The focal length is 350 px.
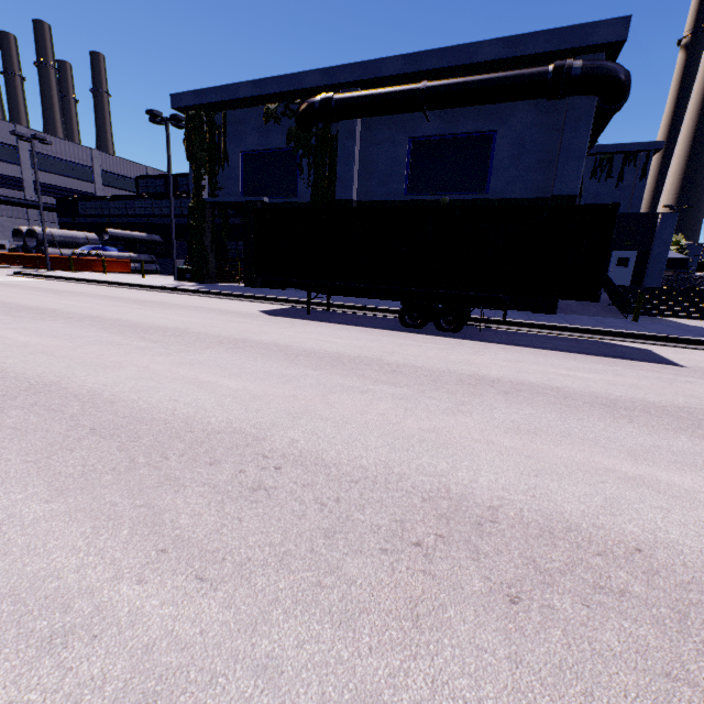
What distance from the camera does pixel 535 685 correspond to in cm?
147

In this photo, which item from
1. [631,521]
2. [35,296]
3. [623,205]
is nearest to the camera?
[631,521]

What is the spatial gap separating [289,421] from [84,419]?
6.82 feet

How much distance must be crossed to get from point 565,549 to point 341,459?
174 centimetres

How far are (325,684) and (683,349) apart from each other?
13.1 meters

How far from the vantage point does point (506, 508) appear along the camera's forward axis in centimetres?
260

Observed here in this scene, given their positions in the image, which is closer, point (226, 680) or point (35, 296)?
point (226, 680)

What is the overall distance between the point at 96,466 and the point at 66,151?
58.9m

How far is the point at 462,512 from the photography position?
99.8 inches

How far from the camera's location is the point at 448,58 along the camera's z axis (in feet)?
48.2

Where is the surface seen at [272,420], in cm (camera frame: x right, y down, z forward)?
(-87, 75, 384)

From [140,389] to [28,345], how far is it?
358 centimetres

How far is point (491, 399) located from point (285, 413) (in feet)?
9.34

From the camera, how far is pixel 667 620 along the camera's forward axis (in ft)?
5.89

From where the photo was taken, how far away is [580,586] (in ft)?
6.46

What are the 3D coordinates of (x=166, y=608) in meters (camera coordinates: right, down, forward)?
(-0.90, 1.24, 1.70)

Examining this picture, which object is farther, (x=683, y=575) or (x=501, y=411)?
(x=501, y=411)

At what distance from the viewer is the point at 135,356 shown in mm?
5984

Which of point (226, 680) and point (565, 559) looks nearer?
point (226, 680)

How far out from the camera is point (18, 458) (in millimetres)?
2865

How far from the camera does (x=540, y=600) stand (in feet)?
6.14

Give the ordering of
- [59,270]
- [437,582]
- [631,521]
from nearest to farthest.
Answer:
[437,582] → [631,521] → [59,270]

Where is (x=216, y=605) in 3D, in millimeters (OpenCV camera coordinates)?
(-669, 1249, 1734)
